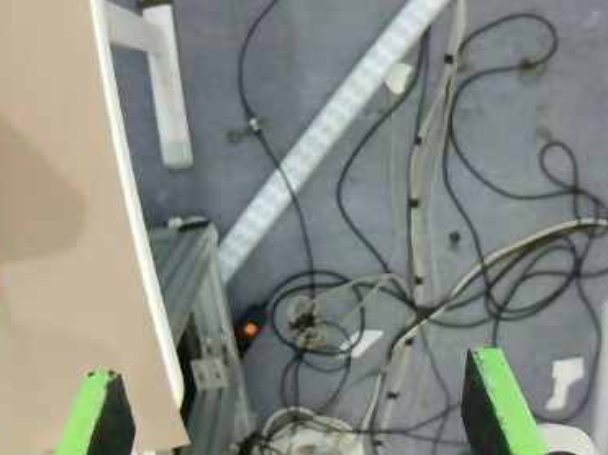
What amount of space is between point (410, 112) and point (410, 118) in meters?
0.01

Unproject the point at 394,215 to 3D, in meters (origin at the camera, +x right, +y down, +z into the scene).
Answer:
(0.192, -0.026, 1.264)

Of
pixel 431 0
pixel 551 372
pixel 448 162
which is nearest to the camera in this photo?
pixel 431 0

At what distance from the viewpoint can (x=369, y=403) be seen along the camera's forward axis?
1357 mm

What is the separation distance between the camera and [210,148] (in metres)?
1.23

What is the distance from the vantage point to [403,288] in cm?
129.7

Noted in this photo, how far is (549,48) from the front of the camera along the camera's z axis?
118.6 cm

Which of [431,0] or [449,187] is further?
[449,187]

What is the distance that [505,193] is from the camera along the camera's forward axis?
1256mm

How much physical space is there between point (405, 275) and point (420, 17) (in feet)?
1.82

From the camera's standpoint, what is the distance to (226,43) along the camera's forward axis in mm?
1183

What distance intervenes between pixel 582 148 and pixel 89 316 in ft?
3.88

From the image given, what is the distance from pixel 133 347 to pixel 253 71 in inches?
36.17

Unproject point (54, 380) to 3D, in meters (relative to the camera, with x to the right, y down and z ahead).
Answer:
(-0.171, 0.105, 0.376)

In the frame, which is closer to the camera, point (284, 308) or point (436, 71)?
point (436, 71)

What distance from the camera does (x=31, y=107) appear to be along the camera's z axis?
13.12 inches

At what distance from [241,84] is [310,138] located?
182mm

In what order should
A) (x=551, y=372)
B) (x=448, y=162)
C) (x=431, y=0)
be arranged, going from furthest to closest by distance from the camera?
(x=551, y=372) → (x=448, y=162) → (x=431, y=0)

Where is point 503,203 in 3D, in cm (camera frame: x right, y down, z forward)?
(43.9, -5.2, 126.1)

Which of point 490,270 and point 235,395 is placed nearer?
point 235,395

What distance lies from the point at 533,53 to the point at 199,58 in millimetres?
713

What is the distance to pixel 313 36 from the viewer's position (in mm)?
1183

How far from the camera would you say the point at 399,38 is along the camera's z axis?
1.17 m
